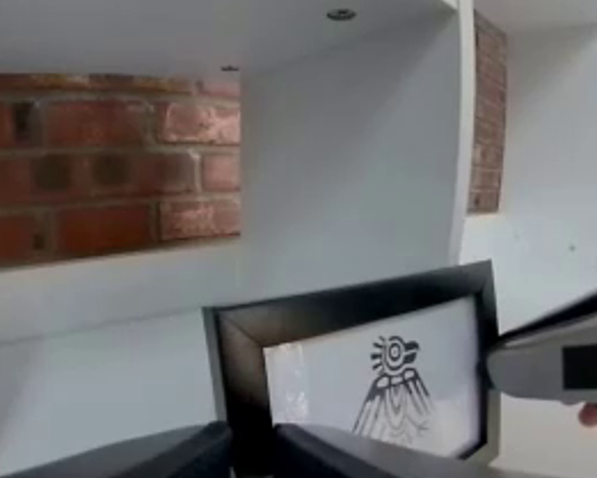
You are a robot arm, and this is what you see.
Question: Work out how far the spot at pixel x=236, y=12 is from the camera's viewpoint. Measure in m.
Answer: 0.162 meters

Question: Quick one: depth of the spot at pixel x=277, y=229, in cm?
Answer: 29.9 centimeters

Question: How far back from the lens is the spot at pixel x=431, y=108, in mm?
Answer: 173 millimeters

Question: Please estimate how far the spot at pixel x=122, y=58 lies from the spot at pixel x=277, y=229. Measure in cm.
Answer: 18.5 centimeters

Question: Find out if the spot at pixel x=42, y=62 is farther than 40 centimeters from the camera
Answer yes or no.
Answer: no

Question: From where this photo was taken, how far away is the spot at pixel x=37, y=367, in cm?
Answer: 21.2 centimeters

